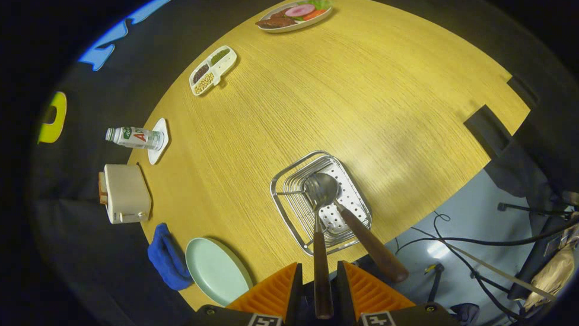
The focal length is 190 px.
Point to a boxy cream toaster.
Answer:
[125,194]

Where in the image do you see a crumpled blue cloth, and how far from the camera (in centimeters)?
[166,258], 37.5 centimeters

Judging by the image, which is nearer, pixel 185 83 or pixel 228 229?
pixel 228 229

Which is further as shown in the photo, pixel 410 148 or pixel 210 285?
pixel 210 285

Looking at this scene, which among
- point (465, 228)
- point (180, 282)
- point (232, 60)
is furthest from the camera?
point (465, 228)

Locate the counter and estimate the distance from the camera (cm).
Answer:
(350, 87), 29.1 cm

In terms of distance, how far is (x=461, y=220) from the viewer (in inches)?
26.82

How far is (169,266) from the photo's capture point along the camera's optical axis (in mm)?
361

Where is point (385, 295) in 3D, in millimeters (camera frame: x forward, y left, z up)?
(71, -49, -80)

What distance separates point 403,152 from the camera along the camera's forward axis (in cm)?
23.9

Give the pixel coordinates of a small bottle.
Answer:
(134, 137)

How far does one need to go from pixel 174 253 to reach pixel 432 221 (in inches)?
43.85

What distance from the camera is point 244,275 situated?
0.294 meters

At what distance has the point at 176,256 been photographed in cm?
39.3

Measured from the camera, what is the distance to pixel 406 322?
0.040 meters

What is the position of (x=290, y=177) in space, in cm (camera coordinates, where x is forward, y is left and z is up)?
(24.1, -0.2, -2.0)

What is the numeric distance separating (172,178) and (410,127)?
558 millimetres

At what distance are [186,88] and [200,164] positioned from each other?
0.347 m

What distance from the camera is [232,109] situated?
0.400 metres

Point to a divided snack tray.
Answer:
(212, 70)

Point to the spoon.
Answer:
[344,218]

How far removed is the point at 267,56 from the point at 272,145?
26.4 cm

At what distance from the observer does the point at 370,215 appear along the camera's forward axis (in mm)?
219
